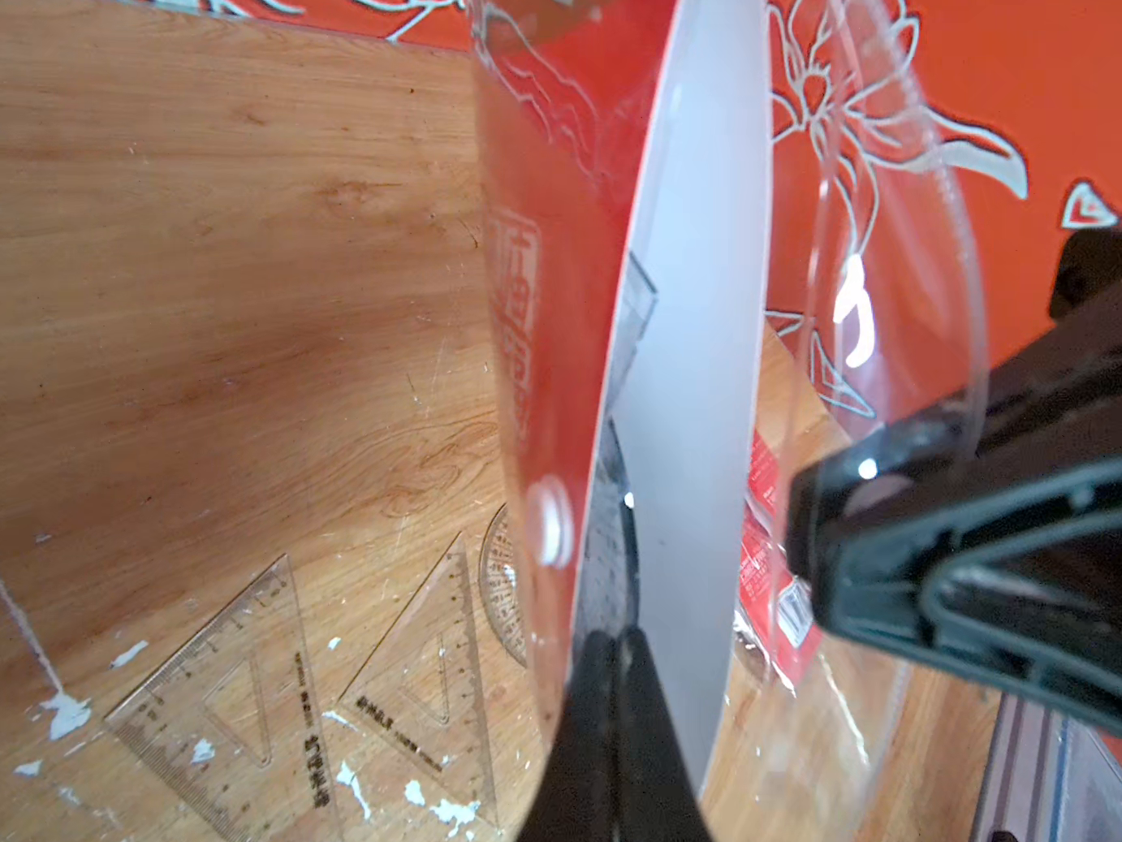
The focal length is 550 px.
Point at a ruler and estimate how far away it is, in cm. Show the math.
Pixel: (222, 718)
Endpoints: (193, 637), (330, 786)
Size in the image = sqrt((330 - 193)^2 + (786 - 637)^2) = 202 px
Physical size ≈ 7.6 cm
Distance from the camera = focal length * physical size / size in the image = 550 * 7.6 / 202 = 20.7 cm
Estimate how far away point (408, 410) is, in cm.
30.9
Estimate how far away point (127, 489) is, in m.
0.224
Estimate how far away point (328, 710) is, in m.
0.224
